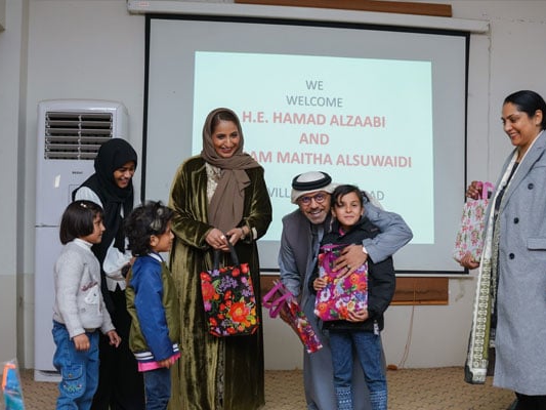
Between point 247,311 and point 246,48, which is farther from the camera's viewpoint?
point 246,48

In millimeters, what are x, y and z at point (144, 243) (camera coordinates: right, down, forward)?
(-460, 138, 2472)

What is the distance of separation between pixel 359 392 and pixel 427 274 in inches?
64.7

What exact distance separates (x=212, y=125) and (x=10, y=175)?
1.60 meters

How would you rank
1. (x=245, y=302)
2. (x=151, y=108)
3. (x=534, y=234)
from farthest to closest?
(x=151, y=108), (x=245, y=302), (x=534, y=234)

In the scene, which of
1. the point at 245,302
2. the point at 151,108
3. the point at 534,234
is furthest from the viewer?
the point at 151,108

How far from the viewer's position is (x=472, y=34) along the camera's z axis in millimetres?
4625

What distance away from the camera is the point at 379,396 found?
109 inches

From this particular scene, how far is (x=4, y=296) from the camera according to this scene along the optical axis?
4.11 m

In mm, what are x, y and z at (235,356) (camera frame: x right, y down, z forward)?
(-177, 706, 3219)

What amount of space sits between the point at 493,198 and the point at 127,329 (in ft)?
5.15

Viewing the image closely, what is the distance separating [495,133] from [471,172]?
313 millimetres

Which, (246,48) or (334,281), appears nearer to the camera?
(334,281)

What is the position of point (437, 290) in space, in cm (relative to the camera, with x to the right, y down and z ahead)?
(108, 56, 453)

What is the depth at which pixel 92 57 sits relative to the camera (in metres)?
4.33

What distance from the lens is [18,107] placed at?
13.6 feet

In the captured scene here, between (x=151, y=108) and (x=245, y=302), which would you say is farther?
(x=151, y=108)

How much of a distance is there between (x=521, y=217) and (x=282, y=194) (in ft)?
6.56

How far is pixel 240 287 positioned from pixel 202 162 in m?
0.65

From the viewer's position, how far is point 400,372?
4.41 m

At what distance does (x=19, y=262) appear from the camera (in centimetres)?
420

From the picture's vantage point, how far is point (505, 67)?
4683 mm

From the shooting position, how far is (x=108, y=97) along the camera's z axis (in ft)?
14.2
